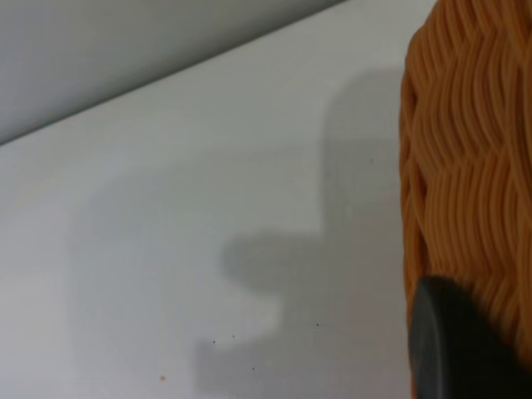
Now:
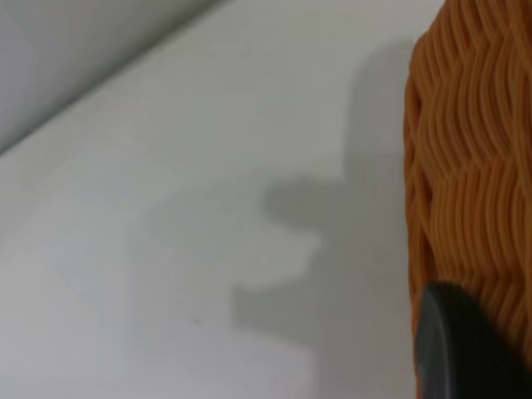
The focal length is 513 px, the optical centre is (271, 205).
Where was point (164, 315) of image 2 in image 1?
[136, 370]
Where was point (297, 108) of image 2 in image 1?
[333, 174]
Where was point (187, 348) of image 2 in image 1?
out of view
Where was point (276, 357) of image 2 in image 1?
out of view
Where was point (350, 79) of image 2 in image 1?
[394, 156]
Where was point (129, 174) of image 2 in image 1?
[136, 203]
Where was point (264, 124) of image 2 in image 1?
[294, 183]
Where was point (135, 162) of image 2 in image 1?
[146, 192]
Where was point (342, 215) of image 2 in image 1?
[360, 299]
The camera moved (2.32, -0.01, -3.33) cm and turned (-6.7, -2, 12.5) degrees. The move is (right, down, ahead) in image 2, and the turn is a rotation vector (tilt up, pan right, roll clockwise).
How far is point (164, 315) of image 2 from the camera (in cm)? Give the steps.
Match in image 1: (136, 370)
Lens distortion: small
With the camera's turn undone = (136, 370) rotated by (6.7, 2, -12.5) degrees = (190, 328)
Parallax in x = 190 − 164 = 26 px
Pixels from centre = 190 − 271 = -81 px
Depth = (focal length × move right − pixels from centre × move ahead) / parallax = (513 × 2.32 − (-81) × (-3.33)) / 26 = (1190.16 − 269.73) / 26 = 920.43 / 26 = 35.4 cm
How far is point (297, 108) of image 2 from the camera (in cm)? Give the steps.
Match in image 1: (333, 174)
Lens distortion: small
With the camera's turn undone = (333, 174) rotated by (6.7, 2, -12.5) degrees = (337, 98)
Parallax in x = 337 − 297 = 40 px
Pixels from centre = 337 − 271 = 66 px
Depth = (focal length × move right − pixels from centre × move ahead) / parallax = (513 × 2.32 − 66 × (-3.33)) / 40 = (1190.16 − (-219.78)) / 40 = 1409.94 / 40 = 35.2 cm
